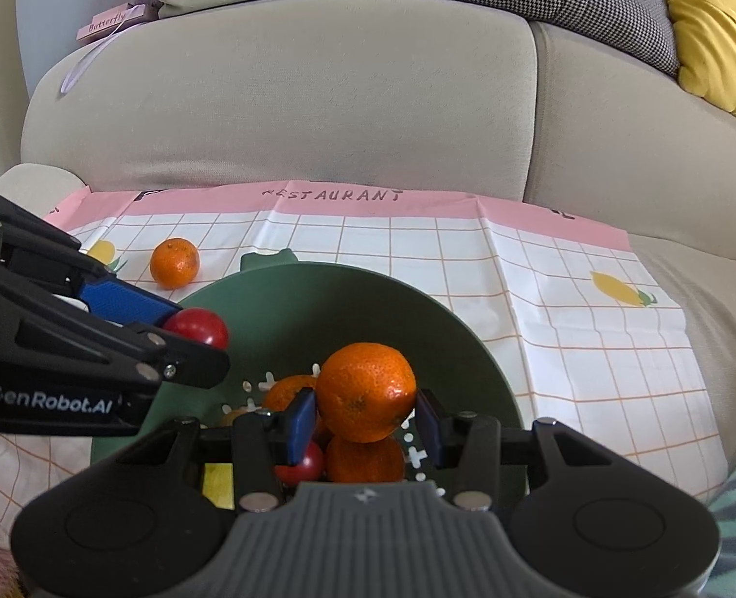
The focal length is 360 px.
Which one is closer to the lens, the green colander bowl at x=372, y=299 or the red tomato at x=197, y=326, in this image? The red tomato
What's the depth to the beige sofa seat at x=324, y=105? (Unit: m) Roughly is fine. 0.43 m
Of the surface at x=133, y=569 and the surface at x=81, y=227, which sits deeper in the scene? The surface at x=81, y=227
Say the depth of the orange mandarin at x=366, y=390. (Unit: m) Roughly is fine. 0.13 m
